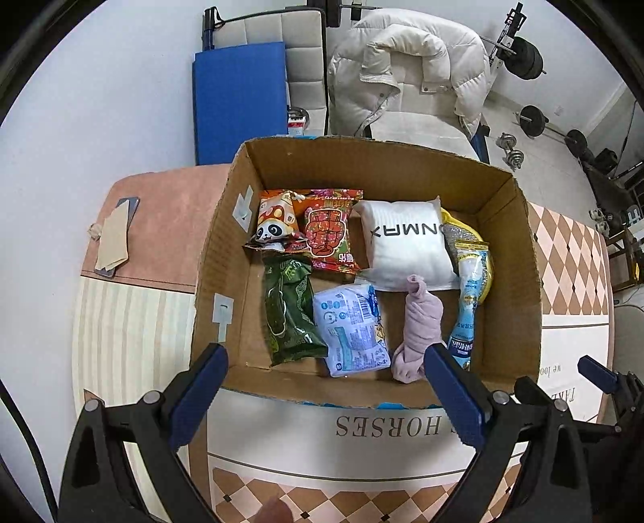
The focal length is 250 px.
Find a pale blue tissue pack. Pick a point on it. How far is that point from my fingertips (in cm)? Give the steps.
Where the fingertips would meet: at (323, 337), depth ≈ 13.1 cm
Pale blue tissue pack: at (352, 330), depth ≈ 23.6 cm
Ahead = object depth - fingertip depth = 23.6 - 13.1 = 10.5 cm
Right of the fingertips ≈ 2.8 cm
Down from the fingertips ≈ 2.1 cm
Total distance = sqrt(ahead^2 + right^2 + down^2) = sqrt(10.5^2 + 2.8^2 + 2.1^2) = 11.1 cm
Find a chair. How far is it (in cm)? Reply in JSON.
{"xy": [407, 77], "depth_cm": 60.3}
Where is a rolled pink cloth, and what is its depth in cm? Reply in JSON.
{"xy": [419, 330], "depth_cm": 24.0}
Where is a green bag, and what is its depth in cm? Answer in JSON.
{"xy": [289, 314], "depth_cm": 23.2}
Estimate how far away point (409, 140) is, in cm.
71.3
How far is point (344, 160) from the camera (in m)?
0.26
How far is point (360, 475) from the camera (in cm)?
23.9
